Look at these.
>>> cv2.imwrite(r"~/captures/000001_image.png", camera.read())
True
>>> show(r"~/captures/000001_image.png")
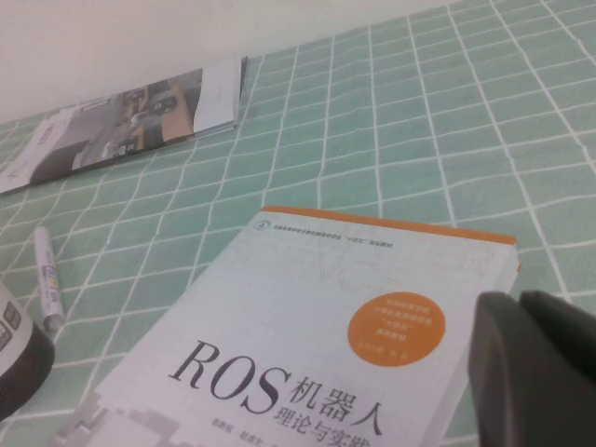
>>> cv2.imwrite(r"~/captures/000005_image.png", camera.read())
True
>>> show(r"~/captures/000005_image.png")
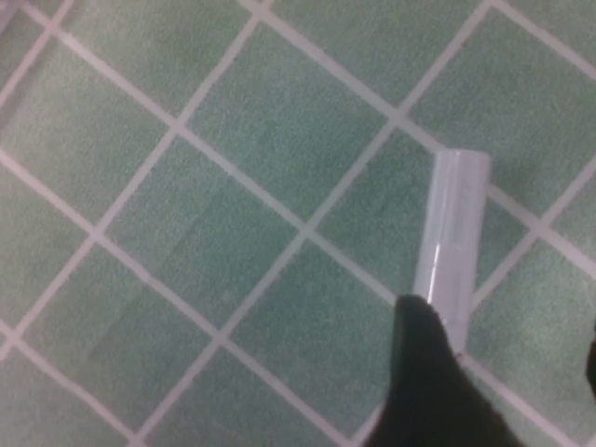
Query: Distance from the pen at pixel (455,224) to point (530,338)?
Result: approx. 4 centimeters
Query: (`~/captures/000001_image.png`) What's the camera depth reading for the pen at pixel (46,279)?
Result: approx. 45 centimeters
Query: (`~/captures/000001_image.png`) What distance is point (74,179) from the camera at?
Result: approx. 59 centimeters
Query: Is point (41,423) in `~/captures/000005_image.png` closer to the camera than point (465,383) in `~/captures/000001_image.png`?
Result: yes
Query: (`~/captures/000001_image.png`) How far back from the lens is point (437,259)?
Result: approx. 32 centimeters
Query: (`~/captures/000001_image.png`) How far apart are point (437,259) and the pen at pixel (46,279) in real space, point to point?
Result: approx. 30 centimeters
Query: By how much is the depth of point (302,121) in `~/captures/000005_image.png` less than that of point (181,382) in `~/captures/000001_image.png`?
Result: 14 centimeters
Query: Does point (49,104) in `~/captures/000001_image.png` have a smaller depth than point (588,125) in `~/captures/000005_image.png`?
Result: no
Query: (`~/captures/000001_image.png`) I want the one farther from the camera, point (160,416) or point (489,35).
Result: point (489,35)
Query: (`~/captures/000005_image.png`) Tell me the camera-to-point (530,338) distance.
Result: approx. 16 centimeters
